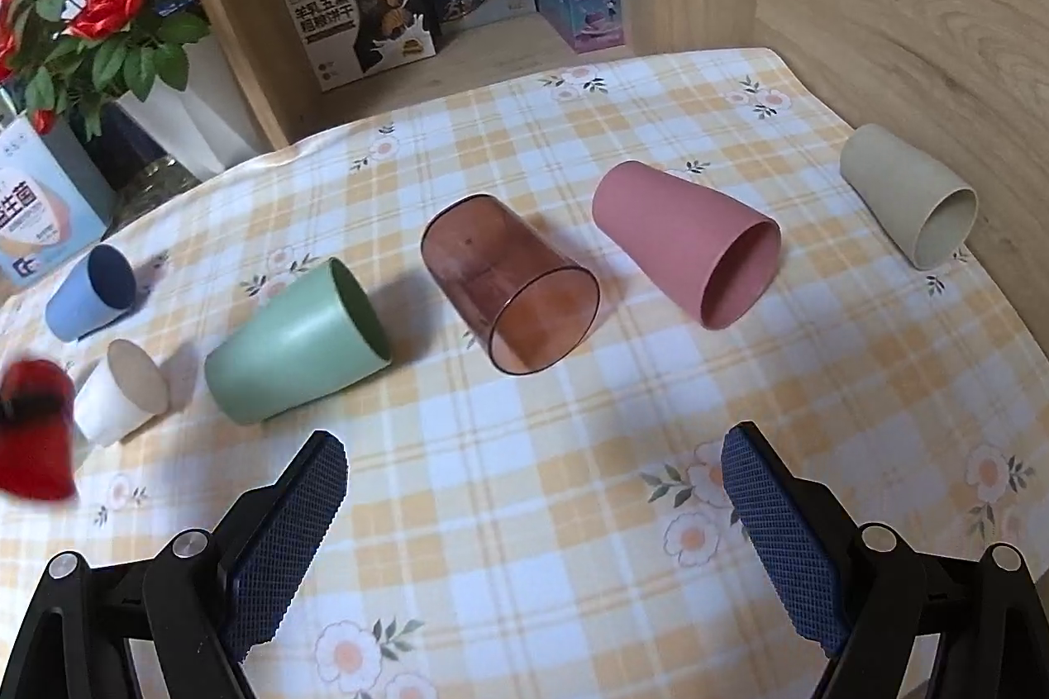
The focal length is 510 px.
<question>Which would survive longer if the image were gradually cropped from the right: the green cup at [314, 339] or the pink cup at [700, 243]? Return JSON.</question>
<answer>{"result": "the green cup"}</answer>
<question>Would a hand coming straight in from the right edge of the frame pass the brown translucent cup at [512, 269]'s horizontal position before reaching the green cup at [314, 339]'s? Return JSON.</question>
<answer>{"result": "yes"}</answer>
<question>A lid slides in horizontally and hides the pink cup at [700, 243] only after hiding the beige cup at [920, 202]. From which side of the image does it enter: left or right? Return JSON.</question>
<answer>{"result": "right"}</answer>
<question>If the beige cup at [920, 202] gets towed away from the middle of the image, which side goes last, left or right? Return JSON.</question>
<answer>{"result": "left"}</answer>
